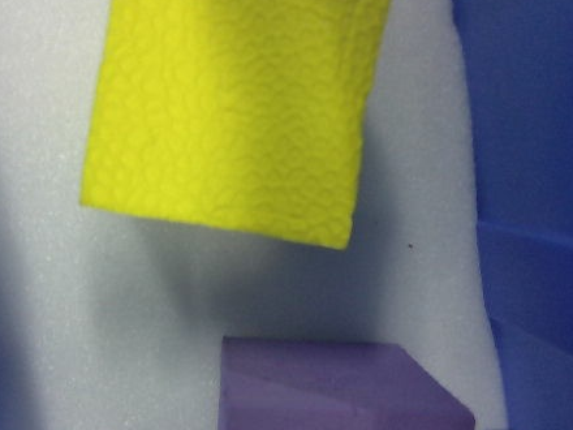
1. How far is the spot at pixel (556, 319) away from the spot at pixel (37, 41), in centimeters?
17.0 cm
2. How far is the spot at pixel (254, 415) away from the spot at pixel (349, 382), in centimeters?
3.3 cm
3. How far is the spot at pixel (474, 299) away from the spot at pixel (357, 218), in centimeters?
4.8 cm
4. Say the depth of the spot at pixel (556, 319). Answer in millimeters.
167 mm
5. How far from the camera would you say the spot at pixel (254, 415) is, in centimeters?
13.6 cm
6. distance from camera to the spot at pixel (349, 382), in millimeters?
159 mm
